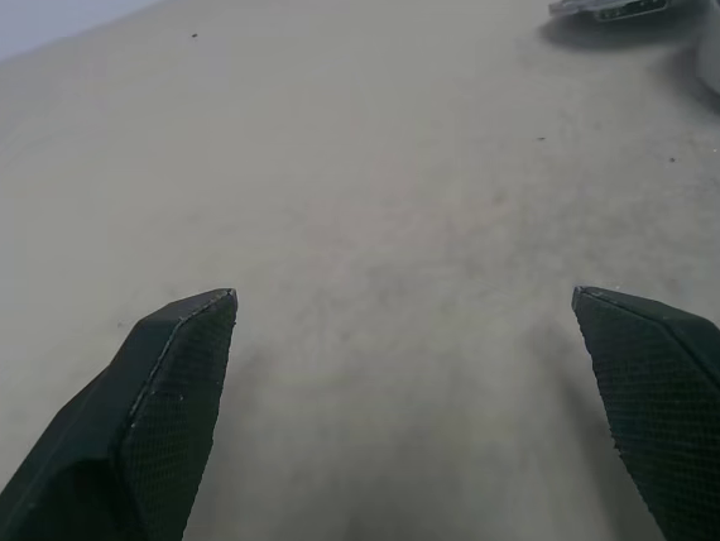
depth from camera for the spot at pixel x=450, y=388
1) 23.9cm
2) 11.1cm
3) 7.6cm
4) 16.3cm
2)
What is the distance between the camera and the spot at pixel x=524, y=379?
1) 10.9cm
2) 5.4cm
1)
What's the distance from my viewpoint to the spot at pixel x=531, y=413?
1) 15.9cm
2) 10.3cm
2)
Which sits closer to the camera, the spot at pixel x=526, y=391 or the spot at pixel x=702, y=403, in this frame?
1) the spot at pixel x=526, y=391
2) the spot at pixel x=702, y=403
2)
